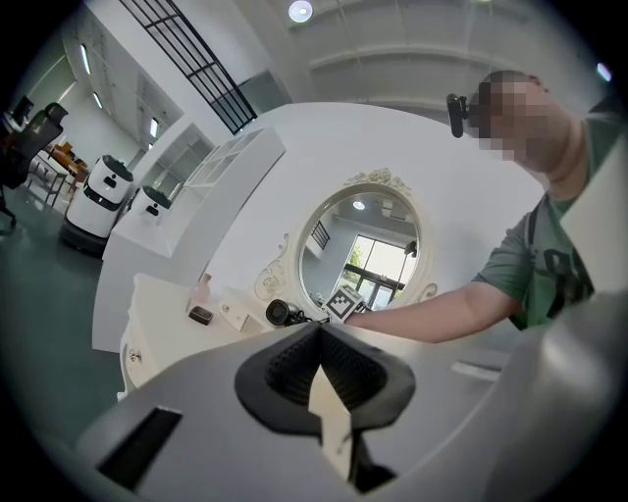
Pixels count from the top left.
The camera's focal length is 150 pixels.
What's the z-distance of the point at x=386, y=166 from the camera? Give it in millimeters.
696
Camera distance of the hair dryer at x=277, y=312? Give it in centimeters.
39.2
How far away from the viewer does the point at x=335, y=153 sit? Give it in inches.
34.7
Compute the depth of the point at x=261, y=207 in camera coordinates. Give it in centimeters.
89.8
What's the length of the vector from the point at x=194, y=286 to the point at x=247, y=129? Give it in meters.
3.029
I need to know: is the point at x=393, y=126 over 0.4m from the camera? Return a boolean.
true
